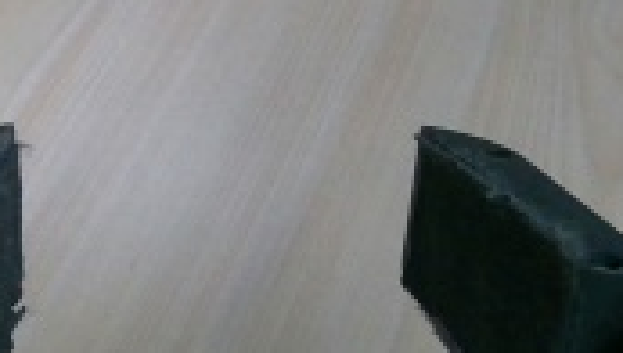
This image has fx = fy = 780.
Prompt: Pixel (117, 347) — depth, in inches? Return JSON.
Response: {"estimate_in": 7.1}

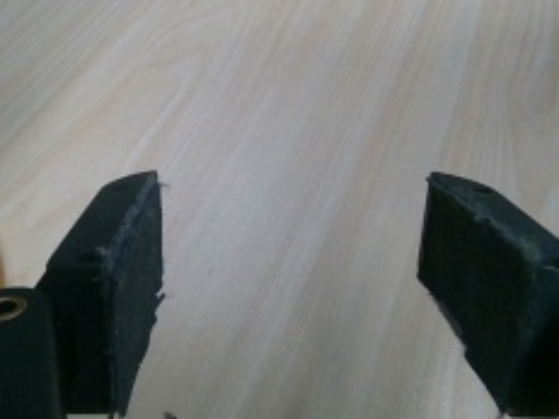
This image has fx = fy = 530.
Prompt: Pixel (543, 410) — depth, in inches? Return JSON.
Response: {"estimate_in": 3.2}

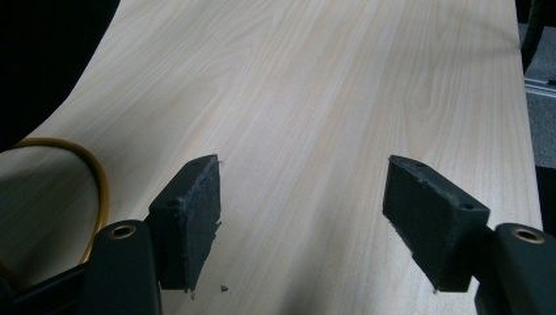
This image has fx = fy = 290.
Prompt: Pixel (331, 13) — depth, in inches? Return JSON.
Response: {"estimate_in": 12.1}

